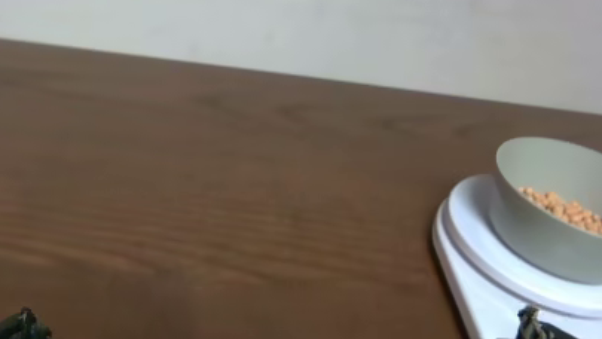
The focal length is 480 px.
1. What's the camera depth reading for the surface at column 523, row 75? Tell me briefly.
24.8 in, roughly.
2. The surface at column 259, row 259 or the surface at column 26, row 42: which one is nearer the camera? Tell me briefly.
Should be the surface at column 259, row 259.
3. Range to the surface at column 486, row 153? Tell me briefly.
Its depth is about 20.4 in.
